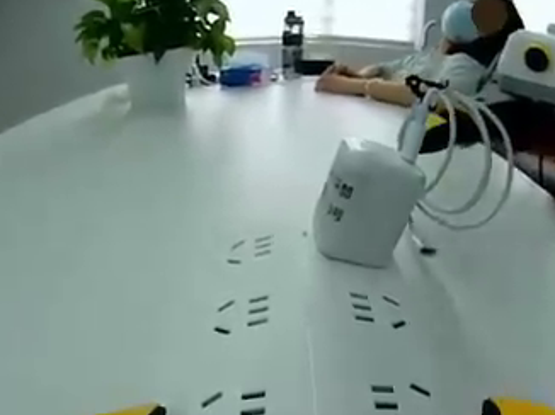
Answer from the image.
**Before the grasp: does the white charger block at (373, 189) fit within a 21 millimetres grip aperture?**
no

